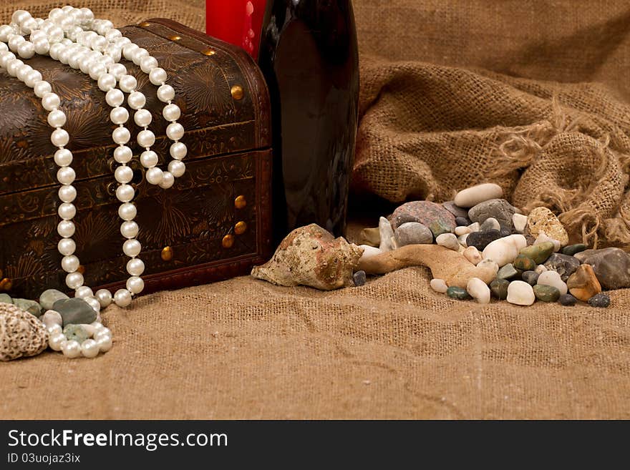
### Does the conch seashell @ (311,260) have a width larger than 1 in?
yes

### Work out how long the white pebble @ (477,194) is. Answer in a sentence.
That's around 1.7 in.

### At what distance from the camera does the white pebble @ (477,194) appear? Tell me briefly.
Maybe 46.1 in.

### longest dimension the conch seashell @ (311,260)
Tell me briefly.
Best guess, 3.2 in.

